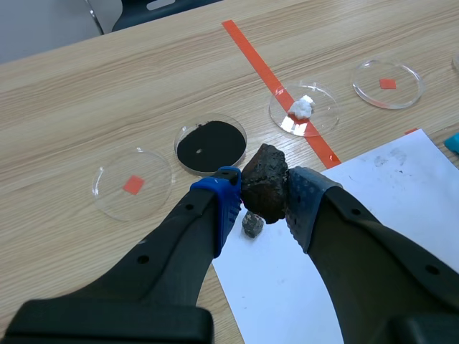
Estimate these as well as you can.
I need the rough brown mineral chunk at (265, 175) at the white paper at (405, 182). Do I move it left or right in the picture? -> Right
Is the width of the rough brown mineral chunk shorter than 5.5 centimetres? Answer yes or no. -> Yes
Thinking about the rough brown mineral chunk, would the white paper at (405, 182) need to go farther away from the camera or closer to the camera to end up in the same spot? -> Closer
